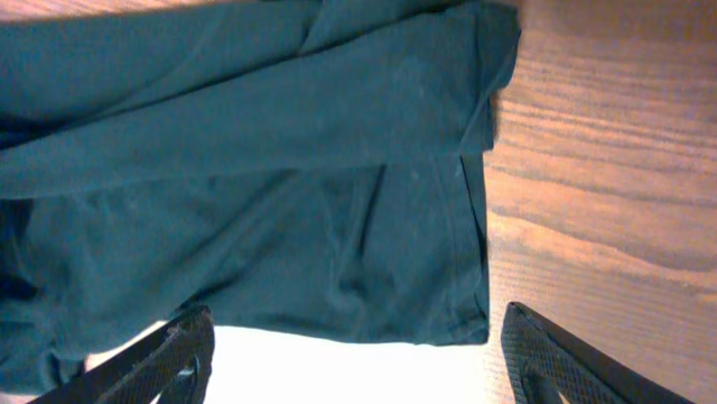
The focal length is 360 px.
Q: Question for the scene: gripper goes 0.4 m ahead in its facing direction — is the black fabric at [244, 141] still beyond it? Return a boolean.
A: False
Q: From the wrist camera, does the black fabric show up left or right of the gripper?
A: Left
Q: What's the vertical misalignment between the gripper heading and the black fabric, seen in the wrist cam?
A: Up 0.002 m
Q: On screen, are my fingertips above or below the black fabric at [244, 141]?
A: Below
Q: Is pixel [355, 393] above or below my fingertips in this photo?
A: Below
